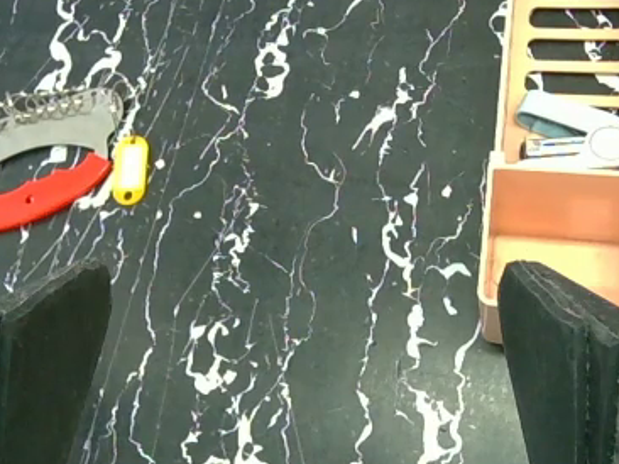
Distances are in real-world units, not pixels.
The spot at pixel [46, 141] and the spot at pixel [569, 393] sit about 436 millimeters from each other.
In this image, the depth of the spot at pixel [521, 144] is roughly 368 millimeters.
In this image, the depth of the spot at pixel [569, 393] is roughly 105 millimeters.
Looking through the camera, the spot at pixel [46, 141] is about 468 millimeters away.
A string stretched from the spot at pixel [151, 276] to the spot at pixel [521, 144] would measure 234 millimeters.
